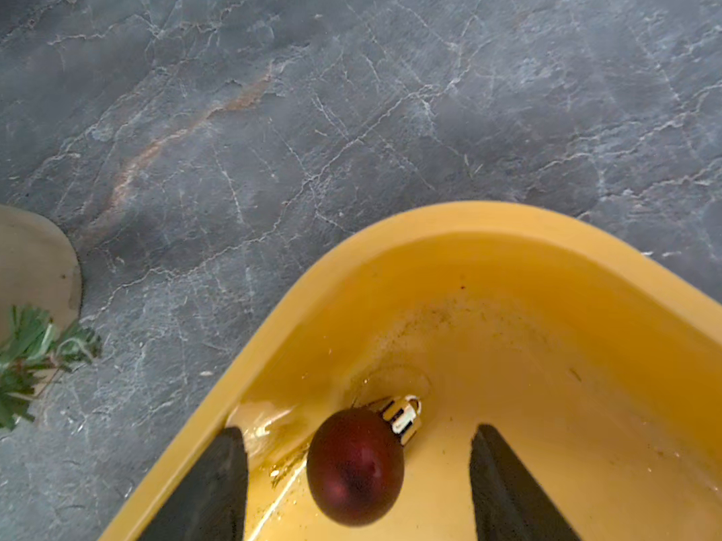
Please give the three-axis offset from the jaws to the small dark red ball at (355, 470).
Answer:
2 mm to the left, 25 mm down, 16 mm forward
